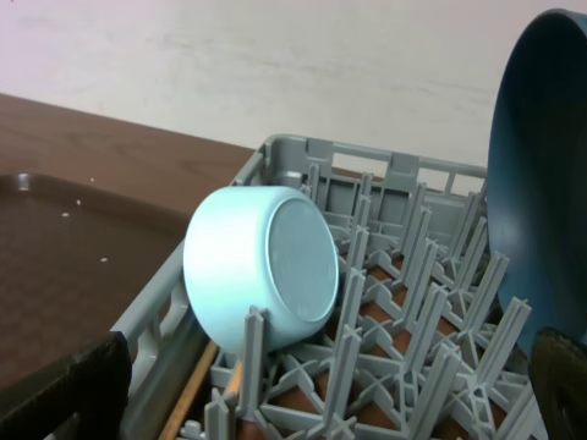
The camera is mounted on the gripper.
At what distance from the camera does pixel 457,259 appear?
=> It's roughly 40.7 cm from the lens.
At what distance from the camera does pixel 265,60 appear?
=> It's roughly 58.9 cm from the lens.
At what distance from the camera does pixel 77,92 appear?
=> It's roughly 72.2 cm from the lens.
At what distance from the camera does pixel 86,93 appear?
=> It's roughly 71.7 cm from the lens.
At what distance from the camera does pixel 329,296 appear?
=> It's roughly 27.5 cm from the lens.
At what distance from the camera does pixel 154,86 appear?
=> It's roughly 66.8 cm from the lens.
